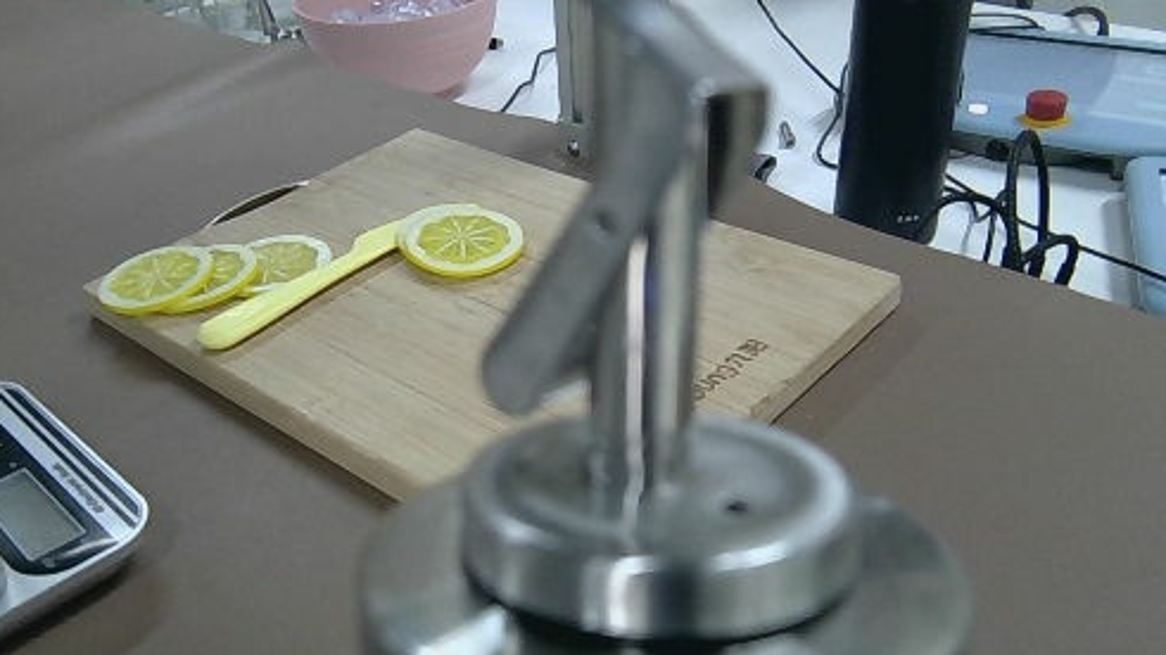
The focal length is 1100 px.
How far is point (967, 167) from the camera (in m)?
0.841
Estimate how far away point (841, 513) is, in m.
0.196
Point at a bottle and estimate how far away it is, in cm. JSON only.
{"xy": [913, 3], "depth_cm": 66.0}
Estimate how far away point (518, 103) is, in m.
1.033
